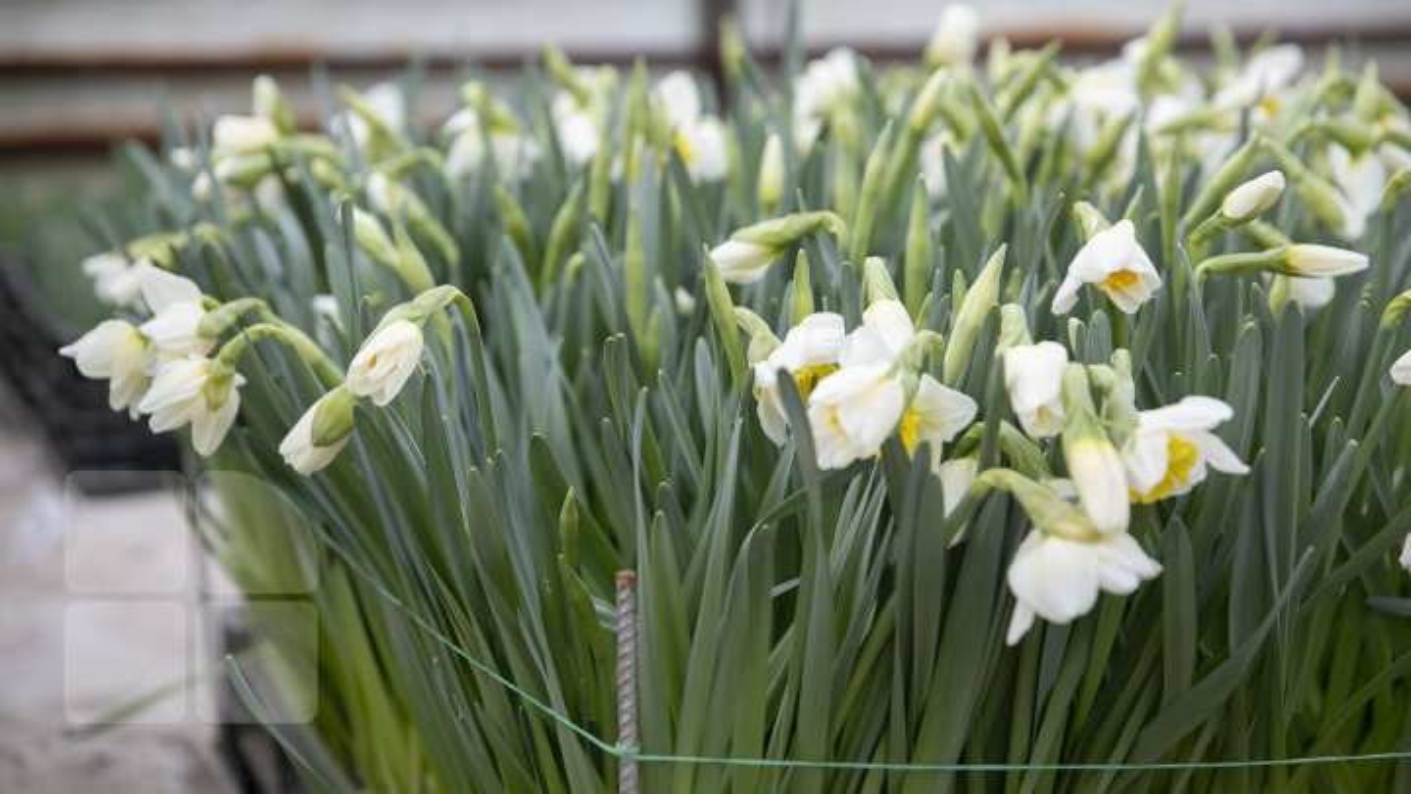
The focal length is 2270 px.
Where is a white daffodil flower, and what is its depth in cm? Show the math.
Pixel: (1070, 577)
Edge pixels: (1014, 595), (1145, 551)
Size in pixels = √((1145 − 1014)² + (595 − 551)²) = 138 px
Physical size ≈ 5.1 cm
Distance from the camera = focal length × physical size / size in pixels = 2270 × 5.1 / 138 = 83.9 cm
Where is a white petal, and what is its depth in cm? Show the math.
Pixel: (1188, 414)
Edge pixels: (1139, 420), (1233, 410)
Size in pixels = √((1233 − 1139)² + (420 − 410)²) = 95 px
Physical size ≈ 3.6 cm
Distance from the camera = focal length × physical size / size in pixels = 2270 × 3.6 / 95 = 86.0 cm
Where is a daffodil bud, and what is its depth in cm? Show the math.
Pixel: (1092, 455)
Edge pixels: (1067, 365), (1112, 532)
Size in pixels = √((1112 − 1067)² + (532 − 365)²) = 173 px
Physical size ≈ 6.4 cm
Distance from the camera = focal length × physical size / size in pixels = 2270 × 6.4 / 173 = 84.0 cm
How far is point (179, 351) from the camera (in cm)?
108.1
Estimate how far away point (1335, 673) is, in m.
1.042
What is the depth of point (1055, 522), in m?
0.846
